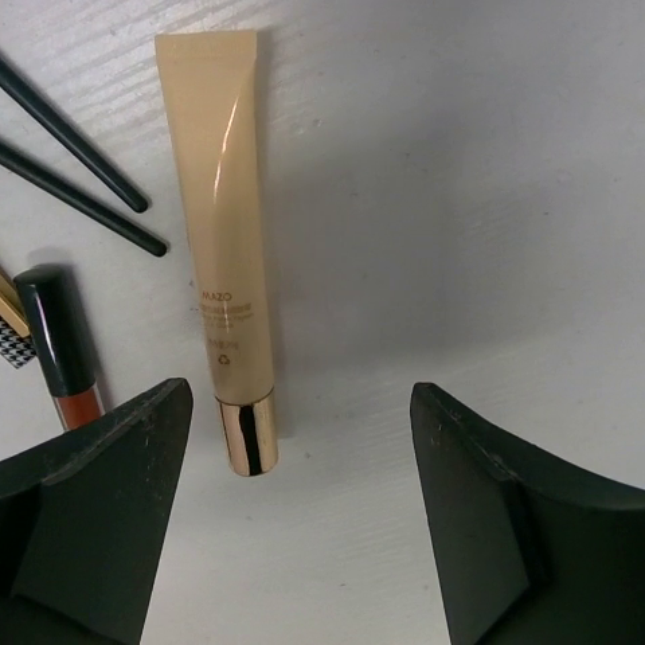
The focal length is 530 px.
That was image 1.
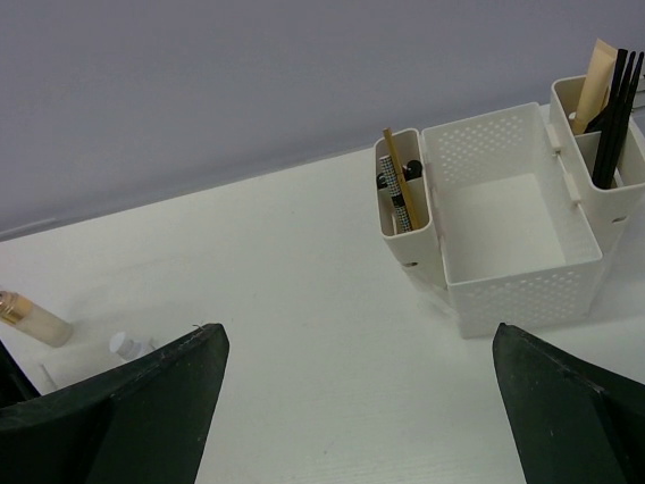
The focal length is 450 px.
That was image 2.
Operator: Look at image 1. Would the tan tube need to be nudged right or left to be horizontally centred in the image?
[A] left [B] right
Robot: [B] right
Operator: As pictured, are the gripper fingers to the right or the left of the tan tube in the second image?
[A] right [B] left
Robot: [B] left
